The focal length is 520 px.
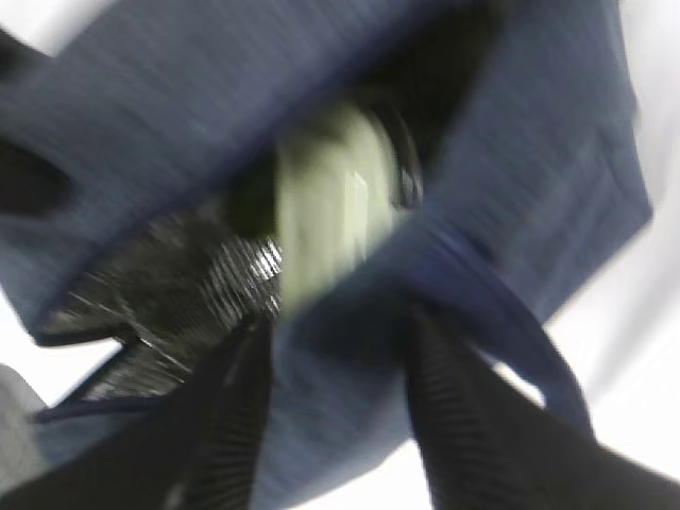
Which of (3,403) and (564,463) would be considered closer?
(564,463)

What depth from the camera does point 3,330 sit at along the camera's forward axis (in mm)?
409

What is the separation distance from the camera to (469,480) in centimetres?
7.6

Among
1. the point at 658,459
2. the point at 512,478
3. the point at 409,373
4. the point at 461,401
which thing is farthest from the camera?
the point at 658,459

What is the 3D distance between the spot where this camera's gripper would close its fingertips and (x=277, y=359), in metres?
0.02

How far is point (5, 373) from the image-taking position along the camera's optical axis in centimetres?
40.3

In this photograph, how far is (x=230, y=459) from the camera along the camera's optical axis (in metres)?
0.08

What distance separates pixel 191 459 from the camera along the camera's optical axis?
0.07 meters

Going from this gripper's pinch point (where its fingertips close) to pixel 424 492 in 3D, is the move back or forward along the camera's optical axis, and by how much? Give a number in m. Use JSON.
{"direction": "forward", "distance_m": 0.169}

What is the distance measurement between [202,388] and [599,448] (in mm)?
58

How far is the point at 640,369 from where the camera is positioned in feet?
0.86

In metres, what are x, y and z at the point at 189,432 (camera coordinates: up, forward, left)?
(-0.027, 0.071, 0.021)

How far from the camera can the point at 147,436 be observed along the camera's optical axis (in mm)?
70

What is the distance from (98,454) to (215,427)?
15mm

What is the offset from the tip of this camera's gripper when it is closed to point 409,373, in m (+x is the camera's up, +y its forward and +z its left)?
(-0.005, -0.005, -0.016)

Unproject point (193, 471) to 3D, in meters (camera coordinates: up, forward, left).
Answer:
(-0.028, 0.062, 0.018)

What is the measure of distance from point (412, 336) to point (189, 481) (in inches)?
2.42

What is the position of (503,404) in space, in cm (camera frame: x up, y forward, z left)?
(-2.6, 8.0, -2.5)

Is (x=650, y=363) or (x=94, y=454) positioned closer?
(x=94, y=454)

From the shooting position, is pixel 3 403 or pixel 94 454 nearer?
pixel 94 454

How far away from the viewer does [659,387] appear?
25.9cm

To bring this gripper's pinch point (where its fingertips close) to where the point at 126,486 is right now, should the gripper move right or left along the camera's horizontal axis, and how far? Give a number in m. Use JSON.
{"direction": "left", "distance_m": 0.023}

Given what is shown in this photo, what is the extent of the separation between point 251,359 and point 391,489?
0.24 meters

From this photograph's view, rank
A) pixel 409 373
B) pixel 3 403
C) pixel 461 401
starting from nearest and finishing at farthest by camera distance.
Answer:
pixel 461 401, pixel 409 373, pixel 3 403

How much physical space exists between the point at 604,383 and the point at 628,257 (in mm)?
65

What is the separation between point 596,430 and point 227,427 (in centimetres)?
24.7

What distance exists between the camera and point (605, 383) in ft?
0.88
